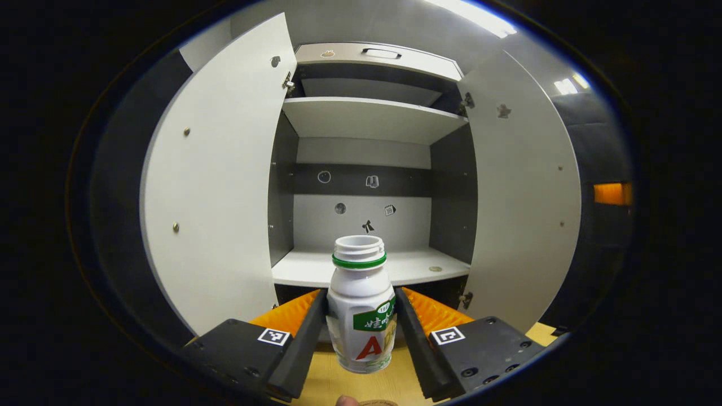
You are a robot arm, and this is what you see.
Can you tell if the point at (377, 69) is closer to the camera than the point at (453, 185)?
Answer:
Yes
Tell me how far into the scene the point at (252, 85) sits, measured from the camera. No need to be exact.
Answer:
18cm
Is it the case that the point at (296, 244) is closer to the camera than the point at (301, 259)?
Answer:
No
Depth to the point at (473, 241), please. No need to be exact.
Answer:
40cm
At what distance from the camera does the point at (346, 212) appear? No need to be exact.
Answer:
63cm
